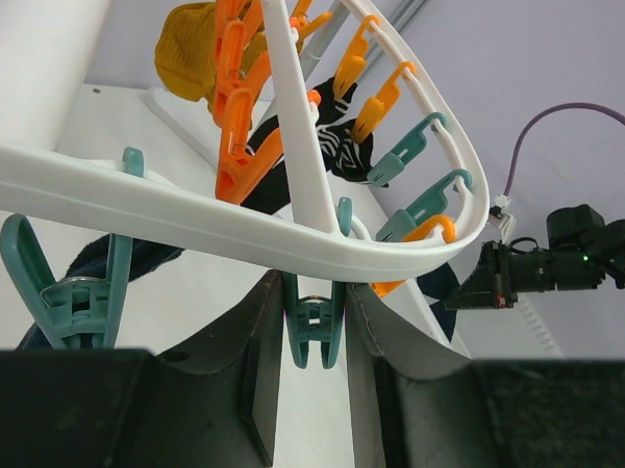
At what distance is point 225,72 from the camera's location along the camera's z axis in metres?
0.213

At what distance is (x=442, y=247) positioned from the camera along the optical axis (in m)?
0.147

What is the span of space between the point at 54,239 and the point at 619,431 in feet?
1.730

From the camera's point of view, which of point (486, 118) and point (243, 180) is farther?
point (486, 118)

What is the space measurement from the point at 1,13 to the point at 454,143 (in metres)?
0.210

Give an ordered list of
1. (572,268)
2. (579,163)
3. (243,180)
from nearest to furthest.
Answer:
(243,180) → (572,268) → (579,163)

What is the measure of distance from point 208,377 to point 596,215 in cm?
66.2

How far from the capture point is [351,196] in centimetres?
84.9

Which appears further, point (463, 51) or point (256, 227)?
point (463, 51)

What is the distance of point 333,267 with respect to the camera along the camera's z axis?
11.7 centimetres

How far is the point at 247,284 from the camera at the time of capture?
0.572 meters

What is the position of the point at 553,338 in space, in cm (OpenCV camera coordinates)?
(40.9, 17.8, 68.8)

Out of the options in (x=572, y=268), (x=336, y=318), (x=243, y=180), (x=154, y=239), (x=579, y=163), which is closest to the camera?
(x=154, y=239)

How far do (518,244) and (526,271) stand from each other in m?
0.155

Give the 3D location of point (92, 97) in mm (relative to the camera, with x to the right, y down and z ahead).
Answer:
(-331, -206, 601)

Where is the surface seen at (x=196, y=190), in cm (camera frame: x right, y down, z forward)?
(-17.6, -6.5, 61.3)

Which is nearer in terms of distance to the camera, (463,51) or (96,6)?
(96,6)

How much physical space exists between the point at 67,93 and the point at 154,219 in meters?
0.041

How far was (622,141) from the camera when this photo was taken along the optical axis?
0.606 meters

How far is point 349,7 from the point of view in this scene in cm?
29.3

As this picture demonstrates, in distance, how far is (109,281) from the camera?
0.106 metres

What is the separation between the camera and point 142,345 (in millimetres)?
446

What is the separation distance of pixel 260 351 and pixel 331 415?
0.499 meters
